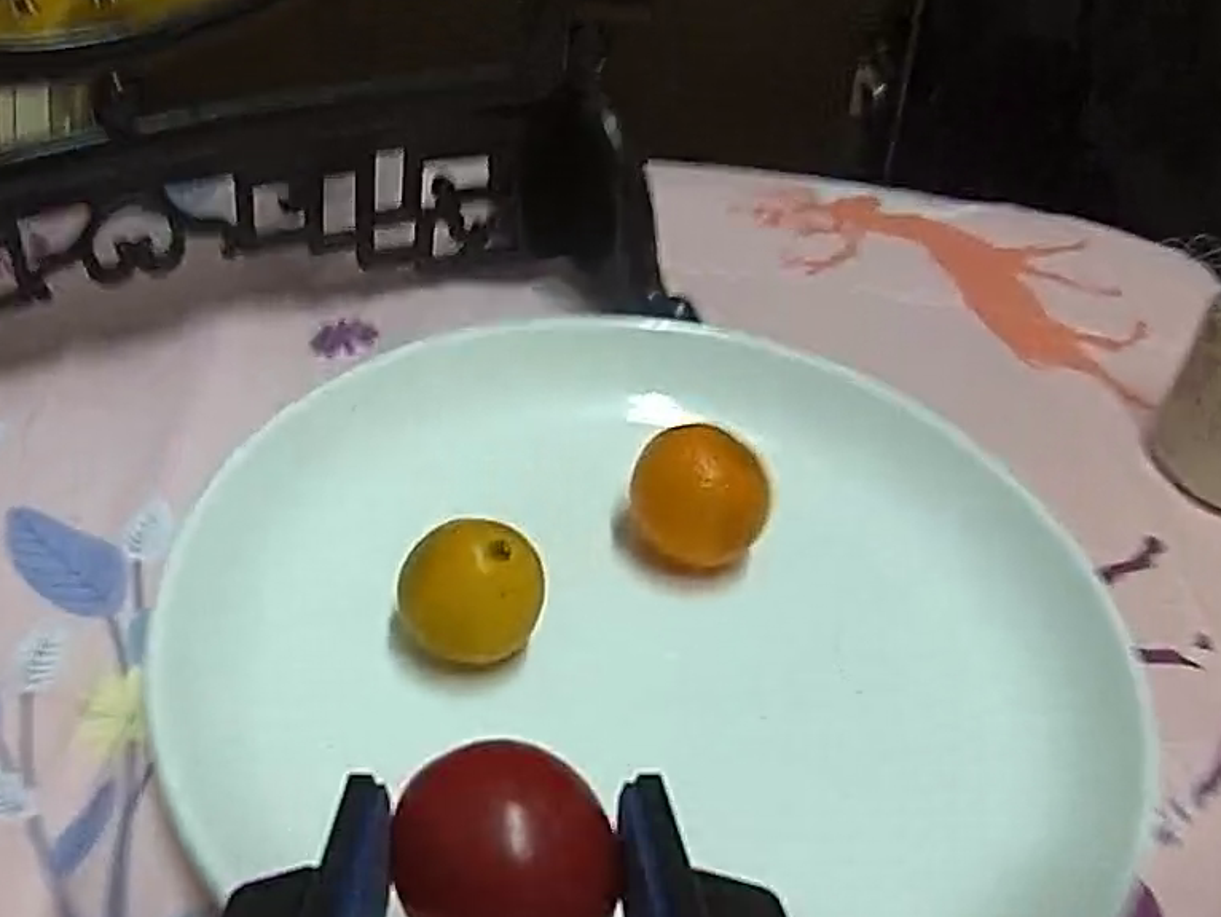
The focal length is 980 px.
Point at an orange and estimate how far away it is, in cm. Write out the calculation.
Position in the image: (698, 479)
Edge pixels: (635, 466), (763, 530)
Apparent span = sqrt((763 - 635)^2 + (530 - 466)^2) = 143 px
Actual span ≈ 4.0 cm
Depth = focal length * actual span / apparent span = 980 * 4.0 / 143 = 27.4 cm
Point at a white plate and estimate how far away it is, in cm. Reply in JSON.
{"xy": [893, 723], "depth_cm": 24.5}
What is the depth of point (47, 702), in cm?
23.3
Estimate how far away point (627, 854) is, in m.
0.112
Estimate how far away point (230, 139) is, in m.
0.303
